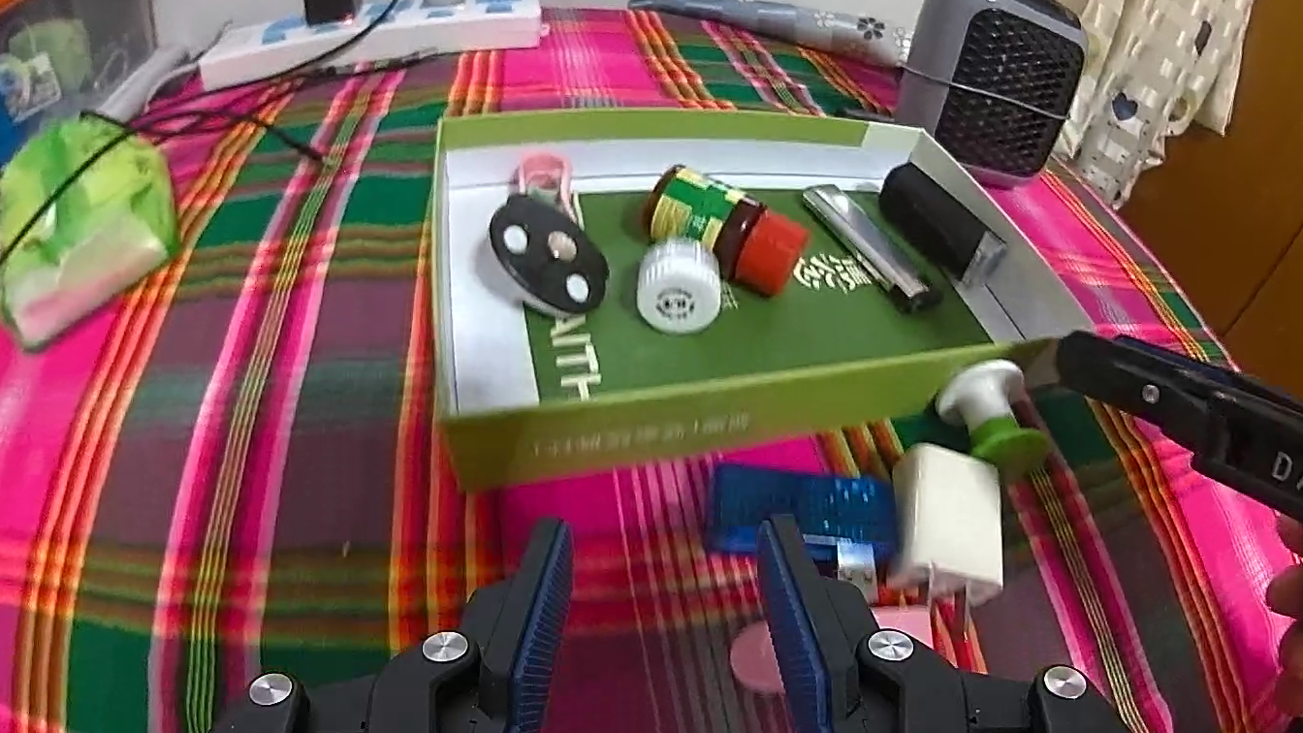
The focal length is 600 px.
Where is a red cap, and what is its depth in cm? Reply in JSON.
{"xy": [772, 250], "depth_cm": 20.1}
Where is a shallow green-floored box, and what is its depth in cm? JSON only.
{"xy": [729, 398], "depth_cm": 15.2}
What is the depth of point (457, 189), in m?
0.24
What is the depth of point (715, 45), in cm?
41.4
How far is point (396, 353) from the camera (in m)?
0.18
